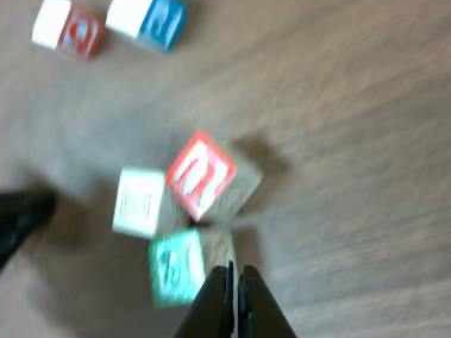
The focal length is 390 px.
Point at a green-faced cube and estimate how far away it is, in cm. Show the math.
Position in the image: (194, 250)
Edges: (151, 271), (227, 262)
Span in the image = √((227 - 151)² + (271 - 262)²) = 77 px
Physical span ≈ 3.6 cm
Distance from the camera = focal length · physical span / span in the image = 390 · 3.6 / 77 = 18.2 cm
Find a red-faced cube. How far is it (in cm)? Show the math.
Position in the image: (67, 30)
Edges: (39, 16), (101, 37)
Span in the image = √((101 - 39)² + (37 - 16)²) = 65 px
Physical span ≈ 4.3 cm
Distance from the camera = focal length · physical span / span in the image = 390 · 4.3 / 65 = 25.8 cm
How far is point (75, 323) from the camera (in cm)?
23.9
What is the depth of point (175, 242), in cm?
18.0
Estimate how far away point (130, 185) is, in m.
0.199
